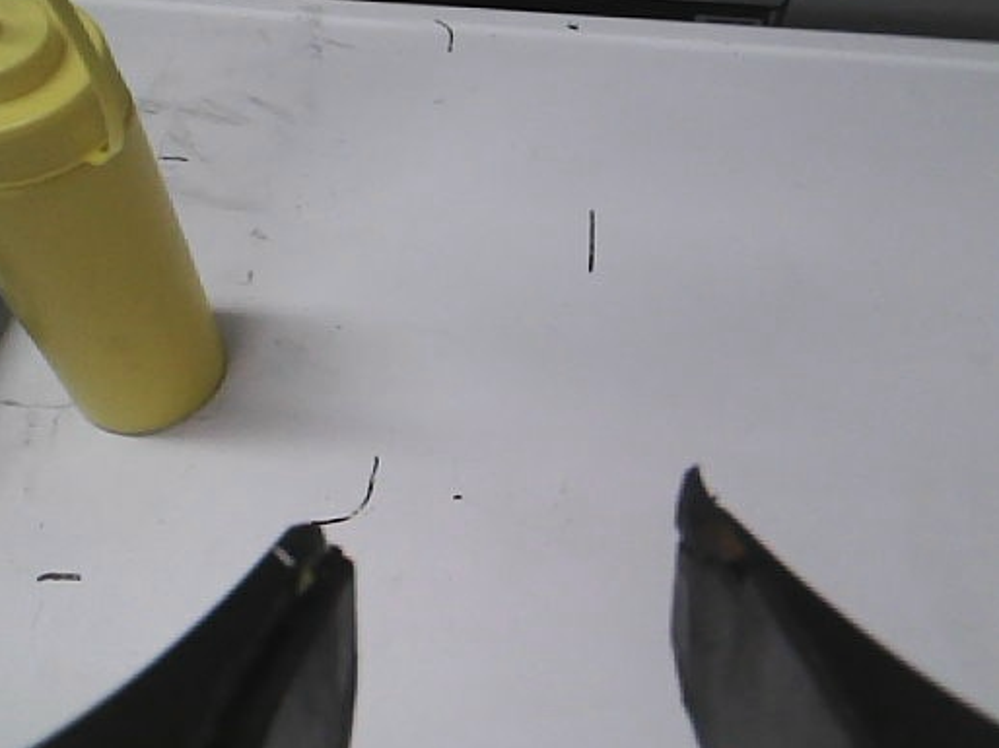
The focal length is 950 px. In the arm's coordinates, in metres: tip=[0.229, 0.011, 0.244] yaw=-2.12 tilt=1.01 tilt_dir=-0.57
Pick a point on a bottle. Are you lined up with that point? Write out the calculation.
Bottle: at (4, 94)
Where the gripper would land, going straight down: below the picture
Gap right in the picture ≈ -0.130 m
Gap up in the picture ≈ 0.159 m
Picture right, in the arm's axes = (cos(yaw), sin(yaw)) = (cos(-2.12), sin(-2.12)) = (-0.522, -0.853)
Picture up, in the arm's axes = (-sin(yaw), cos(yaw)) = (0.853, -0.522)
Move = gap right * picture right + gap up * picture up = -0.130 * (-0.522, -0.853) + 0.159 * (0.853, -0.522) = (0.203, 0.028) m
Goal = tip + move = (0.229, 0.011) + (0.203, 0.028) = (0.432, 0.039) m
Distance to move = sqrt(0.203^2 + 0.028^2) = 0.205 m
Lined up (within 0.02 m)? 0.205 >= 0.02, so no
